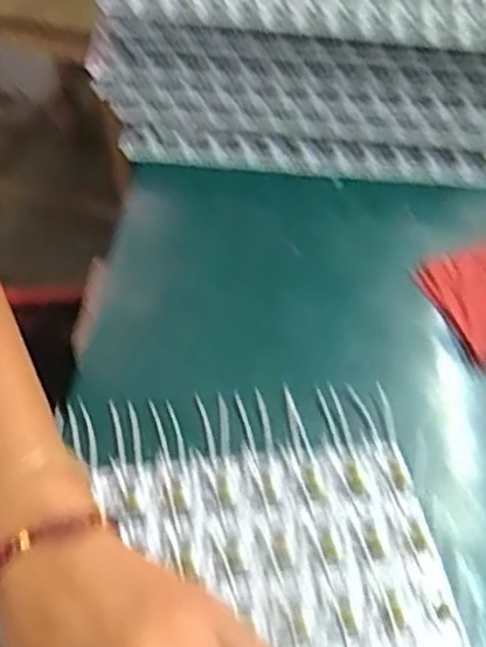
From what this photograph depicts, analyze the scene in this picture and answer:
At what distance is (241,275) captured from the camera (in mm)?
505

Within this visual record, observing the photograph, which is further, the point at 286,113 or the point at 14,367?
the point at 286,113

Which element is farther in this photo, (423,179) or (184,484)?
(423,179)

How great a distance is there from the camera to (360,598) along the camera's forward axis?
33.5 cm

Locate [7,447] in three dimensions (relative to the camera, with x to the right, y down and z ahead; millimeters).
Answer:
(-101, 54, 311)

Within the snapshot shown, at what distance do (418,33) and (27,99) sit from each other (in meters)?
1.317

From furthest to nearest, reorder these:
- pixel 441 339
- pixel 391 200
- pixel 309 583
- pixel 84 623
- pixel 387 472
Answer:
pixel 391 200 > pixel 441 339 > pixel 387 472 > pixel 309 583 > pixel 84 623

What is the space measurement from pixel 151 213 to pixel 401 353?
20.2cm

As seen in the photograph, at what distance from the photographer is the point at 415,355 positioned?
44.6 cm

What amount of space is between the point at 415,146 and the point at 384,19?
0.088 metres

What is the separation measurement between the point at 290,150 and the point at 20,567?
381 mm

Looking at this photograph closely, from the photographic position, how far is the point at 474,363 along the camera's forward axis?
44.6 cm

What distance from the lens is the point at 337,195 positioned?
543 millimetres

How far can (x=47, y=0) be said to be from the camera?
4.830 feet

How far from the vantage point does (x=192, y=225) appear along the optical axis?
1.717 ft

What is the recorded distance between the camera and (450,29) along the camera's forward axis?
55.4 cm

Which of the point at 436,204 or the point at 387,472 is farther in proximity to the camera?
the point at 436,204

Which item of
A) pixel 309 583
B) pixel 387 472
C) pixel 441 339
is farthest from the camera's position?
pixel 441 339

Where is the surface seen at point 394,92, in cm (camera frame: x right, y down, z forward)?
(10.8, -16.3, 56.8)

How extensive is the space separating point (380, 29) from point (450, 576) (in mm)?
383

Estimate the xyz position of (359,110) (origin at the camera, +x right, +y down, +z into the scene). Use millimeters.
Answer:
(82, -150, 564)

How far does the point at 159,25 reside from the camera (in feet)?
1.783

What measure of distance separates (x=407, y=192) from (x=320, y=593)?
321 millimetres
